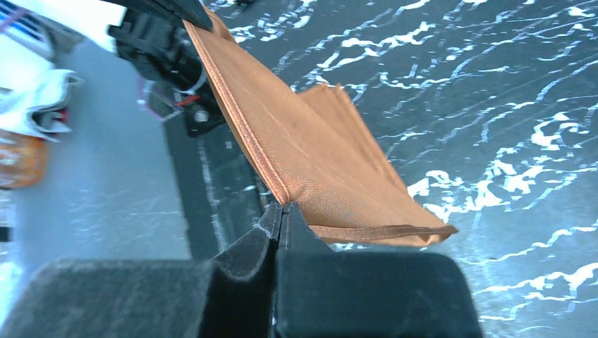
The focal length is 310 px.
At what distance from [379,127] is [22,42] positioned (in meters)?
0.681

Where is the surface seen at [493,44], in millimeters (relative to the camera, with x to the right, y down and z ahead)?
(227, -149, 354)

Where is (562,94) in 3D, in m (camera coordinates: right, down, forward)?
(0.277, -0.082, 0.318)

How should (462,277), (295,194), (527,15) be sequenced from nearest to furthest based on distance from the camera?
1. (462,277)
2. (295,194)
3. (527,15)

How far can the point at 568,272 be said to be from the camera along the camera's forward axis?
283 millimetres

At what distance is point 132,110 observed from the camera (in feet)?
1.751

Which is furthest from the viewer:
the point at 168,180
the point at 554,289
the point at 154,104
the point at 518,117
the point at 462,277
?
the point at 154,104

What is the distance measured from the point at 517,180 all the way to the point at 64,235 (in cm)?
67.1

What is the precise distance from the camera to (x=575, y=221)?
290 millimetres

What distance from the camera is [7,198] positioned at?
1.963 feet

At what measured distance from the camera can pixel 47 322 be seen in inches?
1.14

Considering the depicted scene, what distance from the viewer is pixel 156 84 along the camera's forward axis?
0.525 metres

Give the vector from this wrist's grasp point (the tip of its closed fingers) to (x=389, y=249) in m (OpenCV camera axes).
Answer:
(0.108, 0.069, 0.189)

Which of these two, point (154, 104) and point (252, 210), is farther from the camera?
point (154, 104)

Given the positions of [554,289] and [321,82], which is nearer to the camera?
[554,289]

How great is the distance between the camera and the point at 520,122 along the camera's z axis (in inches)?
12.81

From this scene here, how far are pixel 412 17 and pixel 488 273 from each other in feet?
1.052

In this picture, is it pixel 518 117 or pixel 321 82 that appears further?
pixel 321 82

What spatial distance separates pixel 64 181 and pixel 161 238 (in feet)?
0.863

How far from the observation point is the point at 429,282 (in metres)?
0.032

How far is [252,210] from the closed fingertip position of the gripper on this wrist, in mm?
269

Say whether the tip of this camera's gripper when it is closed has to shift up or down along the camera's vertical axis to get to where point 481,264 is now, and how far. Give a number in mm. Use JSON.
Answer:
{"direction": "down", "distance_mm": 76}

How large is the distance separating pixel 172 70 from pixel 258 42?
139mm

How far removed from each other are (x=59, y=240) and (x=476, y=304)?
0.629 m

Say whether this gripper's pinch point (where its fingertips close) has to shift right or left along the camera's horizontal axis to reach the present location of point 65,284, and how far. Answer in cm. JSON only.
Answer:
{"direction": "left", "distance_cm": 1.7}

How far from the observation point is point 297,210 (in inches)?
4.99

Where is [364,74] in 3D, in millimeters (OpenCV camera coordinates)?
(85, -127, 400)
